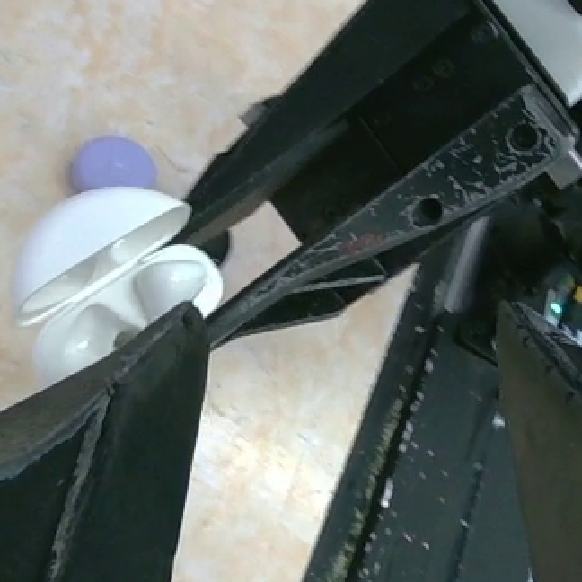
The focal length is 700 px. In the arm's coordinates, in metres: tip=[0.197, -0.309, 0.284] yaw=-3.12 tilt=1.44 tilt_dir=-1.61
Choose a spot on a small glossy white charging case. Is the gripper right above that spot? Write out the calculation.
Small glossy white charging case: at (101, 273)
Going straight down, the gripper lands at: (130, 518)
Error right in the image ≈ -0.050 m
Error up in the image ≈ 0.014 m
Image right, in the arm's axes = (cos(yaw), sin(yaw)) = (cos(-3.12), sin(-3.12)) = (-1.000, -0.022)
Image up, in the arm's axes = (-sin(yaw), cos(yaw)) = (0.022, -1.000)
Move = error right × image right + error up × image up = -0.050 × (-1.000, -0.022) + 0.014 × (0.022, -1.000) = (0.050, -0.013) m
New position = tip + move = (0.197, -0.309) + (0.050, -0.013) = (0.247, -0.322) m
Distance to move = √(0.050² + (-0.013)²) = 0.052 m
Lined up (within 0.02 m)? 0.052 ≥ 0.02, so no
